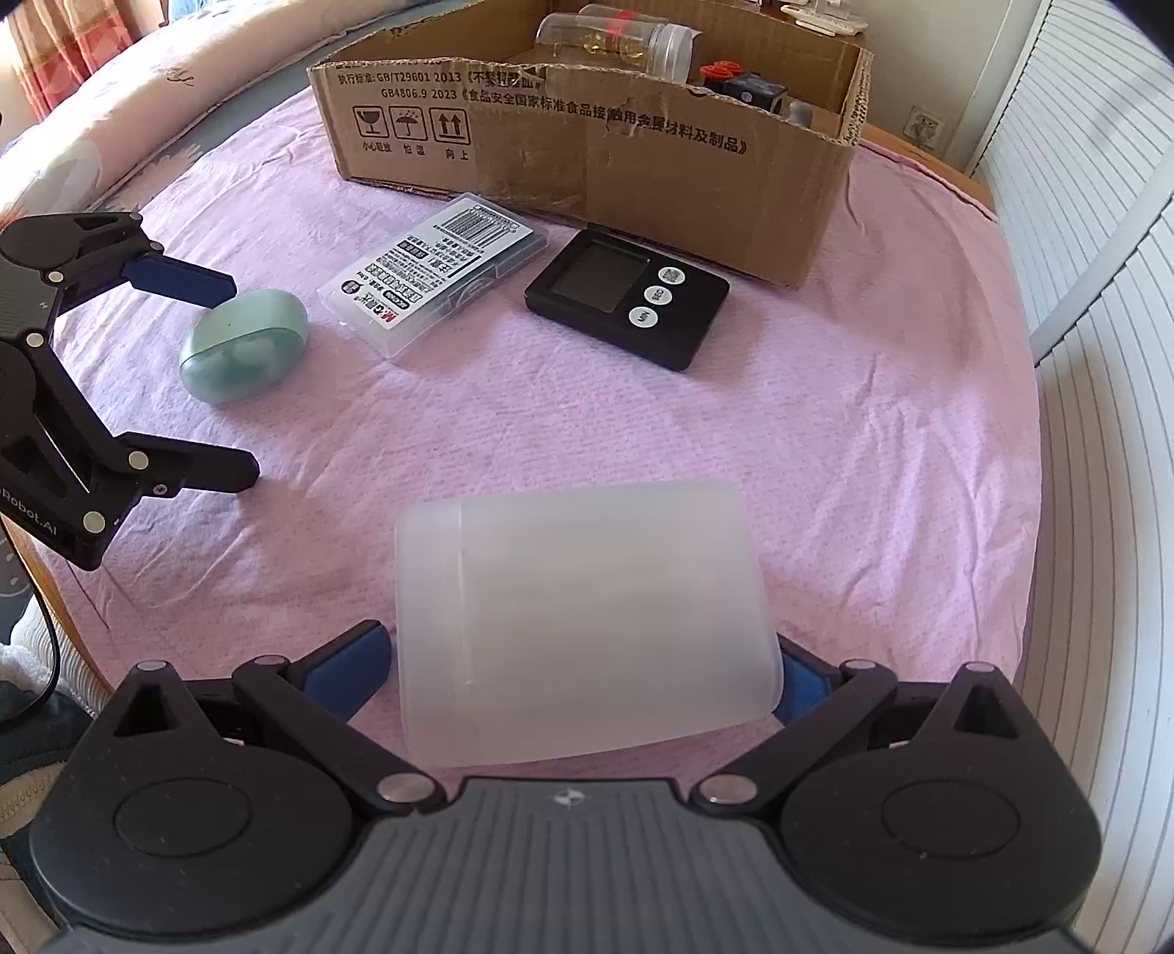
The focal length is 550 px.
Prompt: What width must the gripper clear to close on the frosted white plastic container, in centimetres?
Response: Approximately 5.6 centimetres.

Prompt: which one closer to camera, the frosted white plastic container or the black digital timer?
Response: The frosted white plastic container.

